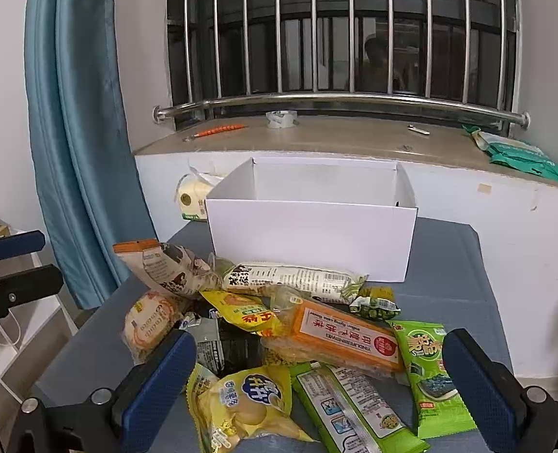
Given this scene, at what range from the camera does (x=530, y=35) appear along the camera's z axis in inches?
22.06

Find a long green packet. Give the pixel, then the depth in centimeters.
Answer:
[361, 416], 21.5 centimeters

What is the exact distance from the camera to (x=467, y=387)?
71 millimetres

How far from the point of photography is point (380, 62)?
2.812ft

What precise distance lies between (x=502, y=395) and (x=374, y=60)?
1.048 meters

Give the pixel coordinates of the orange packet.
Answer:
(351, 339)

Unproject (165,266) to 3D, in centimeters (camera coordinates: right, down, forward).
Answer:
(-12.2, 4.0, 30.0)

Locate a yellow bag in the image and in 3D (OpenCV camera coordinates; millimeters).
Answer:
[244,401], at (-31, 138, 207)

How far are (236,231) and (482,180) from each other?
47.7cm

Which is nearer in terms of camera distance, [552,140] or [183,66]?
[552,140]

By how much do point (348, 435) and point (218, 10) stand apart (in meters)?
1.265

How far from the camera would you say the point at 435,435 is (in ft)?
0.602

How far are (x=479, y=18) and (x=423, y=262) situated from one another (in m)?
0.934

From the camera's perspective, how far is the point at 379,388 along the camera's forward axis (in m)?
0.252

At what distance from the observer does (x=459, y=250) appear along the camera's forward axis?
1.478 feet

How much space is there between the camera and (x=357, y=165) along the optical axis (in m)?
0.532

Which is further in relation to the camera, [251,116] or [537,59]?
[251,116]

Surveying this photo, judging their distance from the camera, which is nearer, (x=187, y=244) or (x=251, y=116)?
(x=187, y=244)

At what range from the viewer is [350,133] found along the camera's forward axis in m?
0.761

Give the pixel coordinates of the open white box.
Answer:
(312, 232)

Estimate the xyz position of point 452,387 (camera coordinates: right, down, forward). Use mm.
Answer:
(164, 156, 221)
